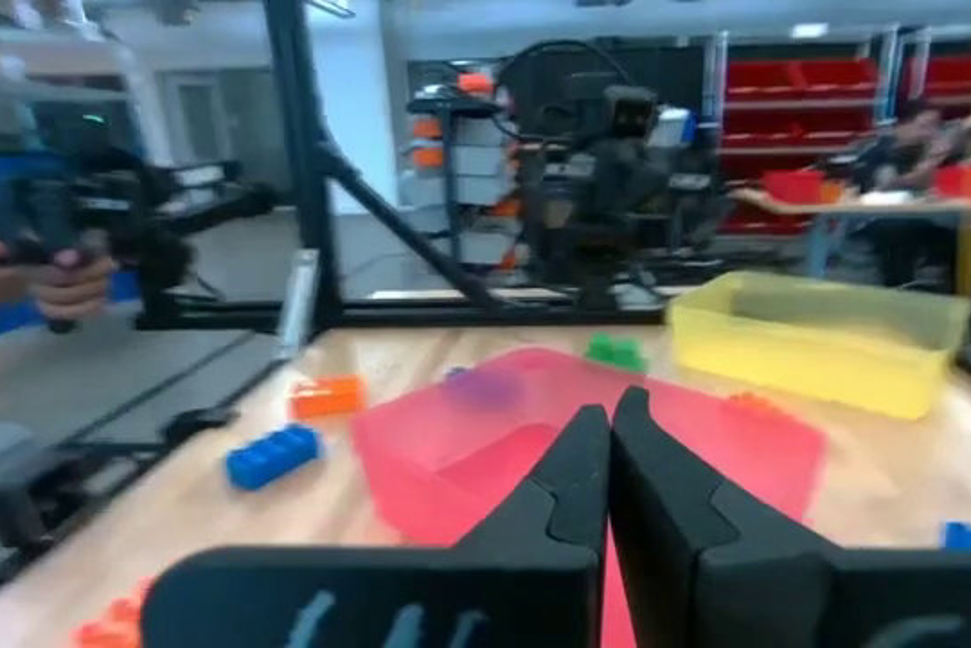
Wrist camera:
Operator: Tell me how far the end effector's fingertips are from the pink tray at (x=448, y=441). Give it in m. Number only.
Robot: 0.354
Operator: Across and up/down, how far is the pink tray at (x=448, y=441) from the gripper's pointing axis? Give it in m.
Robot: left by 0.086; down by 0.183
